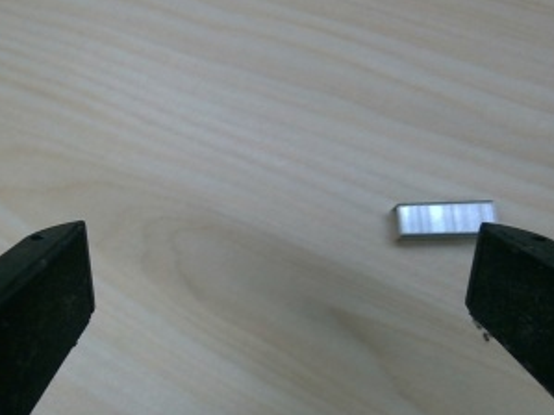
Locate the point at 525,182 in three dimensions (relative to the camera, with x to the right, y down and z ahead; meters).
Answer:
(0.096, -0.010, 0.165)

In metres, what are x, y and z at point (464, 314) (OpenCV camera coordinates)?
(0.068, 0.039, 0.154)

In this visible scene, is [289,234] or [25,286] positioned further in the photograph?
[289,234]

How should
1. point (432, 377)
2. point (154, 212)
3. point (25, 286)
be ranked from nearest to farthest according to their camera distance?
point (25, 286)
point (432, 377)
point (154, 212)

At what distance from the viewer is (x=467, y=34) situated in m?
0.183

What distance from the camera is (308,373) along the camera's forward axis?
0.151 metres

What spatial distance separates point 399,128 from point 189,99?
0.093 meters

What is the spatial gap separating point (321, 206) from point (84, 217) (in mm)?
103

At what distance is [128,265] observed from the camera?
0.538ft

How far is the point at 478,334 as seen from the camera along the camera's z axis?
0.152m

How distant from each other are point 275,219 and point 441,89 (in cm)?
9.0

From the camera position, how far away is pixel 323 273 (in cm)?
16.0

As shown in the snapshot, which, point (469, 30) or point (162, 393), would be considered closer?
point (162, 393)

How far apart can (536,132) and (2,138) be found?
0.236 meters

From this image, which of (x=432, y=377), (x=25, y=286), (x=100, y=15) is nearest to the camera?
(x=25, y=286)

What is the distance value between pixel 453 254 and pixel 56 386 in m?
0.164

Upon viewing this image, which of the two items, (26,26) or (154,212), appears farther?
(26,26)

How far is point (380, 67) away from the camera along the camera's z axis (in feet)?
0.593

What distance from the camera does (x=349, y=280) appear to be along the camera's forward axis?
0.520 feet

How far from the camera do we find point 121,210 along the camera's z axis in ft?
0.559

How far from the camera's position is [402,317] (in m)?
0.154

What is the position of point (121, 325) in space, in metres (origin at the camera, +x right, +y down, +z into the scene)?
(-0.063, 0.048, 0.158)

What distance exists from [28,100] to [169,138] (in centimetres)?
7.7
